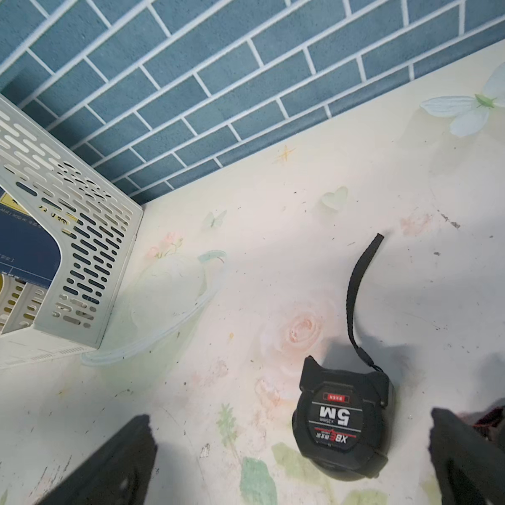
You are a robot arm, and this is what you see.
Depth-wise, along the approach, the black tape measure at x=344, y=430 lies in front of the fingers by 0.06m.
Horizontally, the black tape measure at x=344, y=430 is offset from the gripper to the right.
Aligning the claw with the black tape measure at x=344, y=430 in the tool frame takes 0.04m right and 0.09m down.
